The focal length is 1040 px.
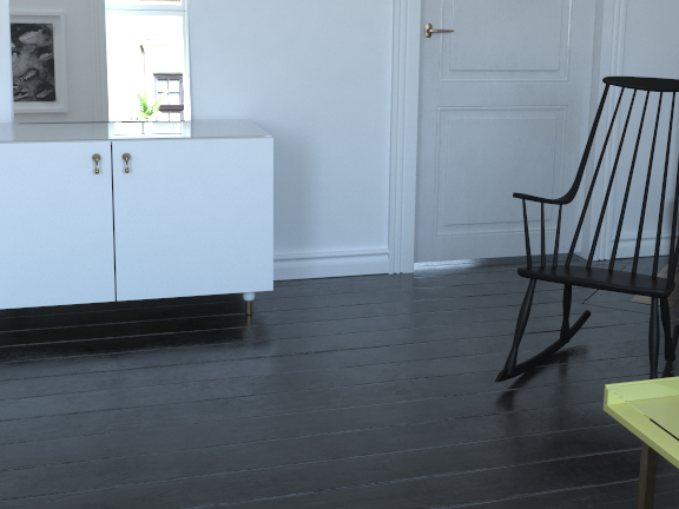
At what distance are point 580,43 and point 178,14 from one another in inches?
75.6

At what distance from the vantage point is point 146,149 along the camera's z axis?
390cm

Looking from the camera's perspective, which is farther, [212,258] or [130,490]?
[212,258]

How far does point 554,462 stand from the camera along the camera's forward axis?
2.95 metres

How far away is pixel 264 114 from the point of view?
4.55 meters

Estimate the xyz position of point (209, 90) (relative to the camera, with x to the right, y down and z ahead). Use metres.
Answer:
(-0.56, -0.71, 4.46)

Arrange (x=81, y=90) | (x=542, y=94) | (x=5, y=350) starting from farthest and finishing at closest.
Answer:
1. (x=542, y=94)
2. (x=81, y=90)
3. (x=5, y=350)

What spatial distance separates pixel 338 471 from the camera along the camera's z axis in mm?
2901

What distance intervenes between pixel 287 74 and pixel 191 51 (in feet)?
1.38

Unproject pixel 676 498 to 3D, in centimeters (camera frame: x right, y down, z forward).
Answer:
(89, 65, 274)

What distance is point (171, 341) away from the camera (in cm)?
394

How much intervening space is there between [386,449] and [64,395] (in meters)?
1.09

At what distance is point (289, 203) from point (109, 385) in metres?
1.44

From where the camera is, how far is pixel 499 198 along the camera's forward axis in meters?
4.99

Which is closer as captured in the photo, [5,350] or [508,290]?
[5,350]

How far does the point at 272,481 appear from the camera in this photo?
285cm

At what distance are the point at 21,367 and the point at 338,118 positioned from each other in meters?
1.75

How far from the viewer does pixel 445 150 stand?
16.0ft

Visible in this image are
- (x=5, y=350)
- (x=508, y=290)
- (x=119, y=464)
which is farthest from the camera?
(x=508, y=290)

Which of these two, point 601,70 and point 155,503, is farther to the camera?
point 601,70

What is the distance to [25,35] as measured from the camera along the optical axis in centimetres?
420

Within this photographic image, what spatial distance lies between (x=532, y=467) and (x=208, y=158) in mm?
1760

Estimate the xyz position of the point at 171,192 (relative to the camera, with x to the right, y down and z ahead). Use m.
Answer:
(-0.63, -0.24, 3.96)
